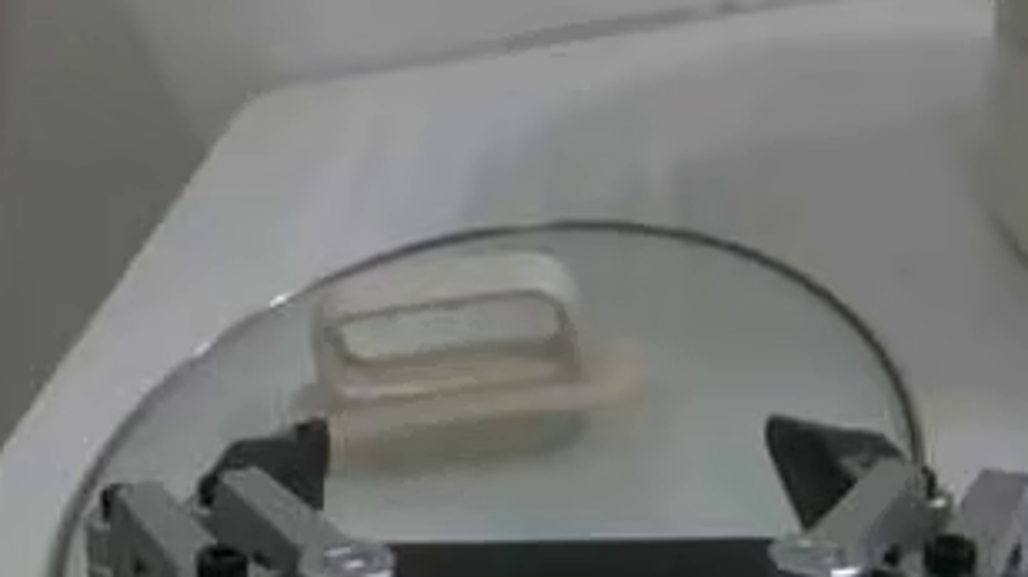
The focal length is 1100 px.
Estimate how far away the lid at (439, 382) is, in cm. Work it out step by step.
Physical size: about 28.1 cm
Opposite edges: (159, 387), (897, 374)
Size in the image = sqrt((897 - 159)^2 + (387 - 374)^2) = 738 px
Depth = focal length * physical size / size in the image = 1100 * 28.1 / 738 = 41.9 cm
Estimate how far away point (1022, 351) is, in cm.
36.7
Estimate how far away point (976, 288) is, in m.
0.403
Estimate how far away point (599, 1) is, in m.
0.714
